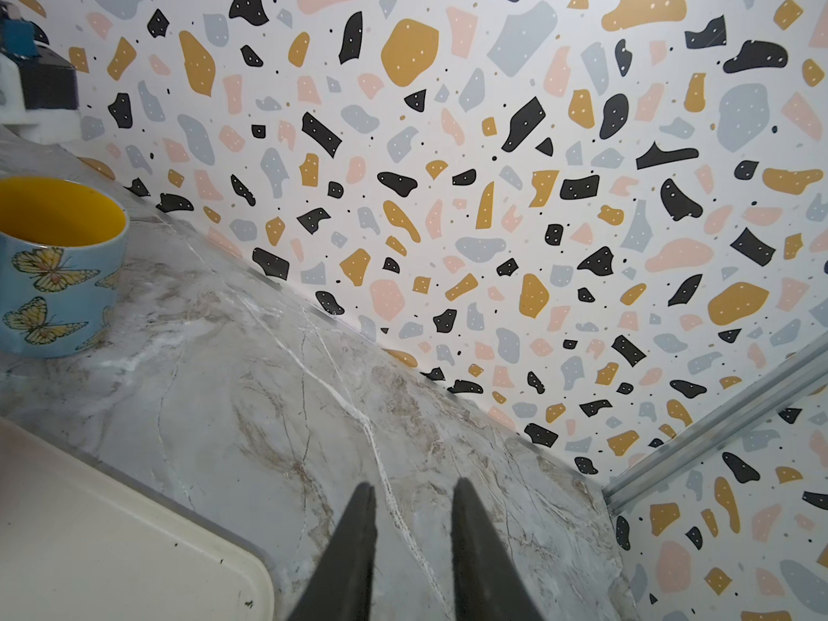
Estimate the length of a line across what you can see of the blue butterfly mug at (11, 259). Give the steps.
True size: about 12.4 cm
Opposite edges: (4, 350), (18, 176)
Size in pixels = sqrt((18 - 4)^2 + (350 - 176)^2) = 175 px
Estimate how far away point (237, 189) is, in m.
0.504
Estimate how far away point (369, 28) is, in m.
0.404
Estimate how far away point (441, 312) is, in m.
0.545
